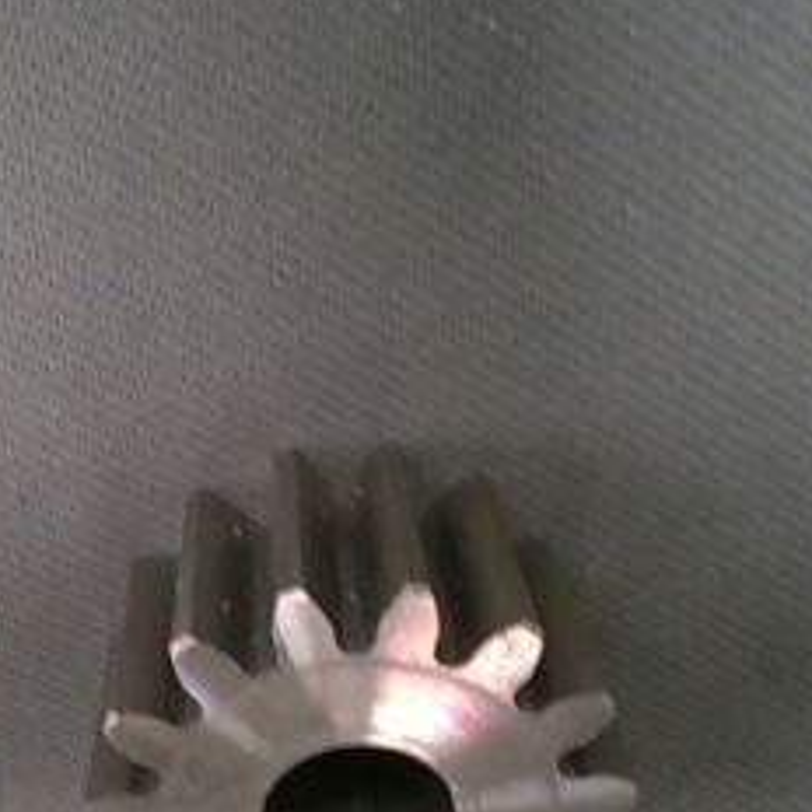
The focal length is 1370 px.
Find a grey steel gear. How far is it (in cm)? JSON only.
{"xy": [348, 785], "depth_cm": 11.3}
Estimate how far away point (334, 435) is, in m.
0.117
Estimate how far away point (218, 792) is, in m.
0.107
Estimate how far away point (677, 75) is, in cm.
10.2
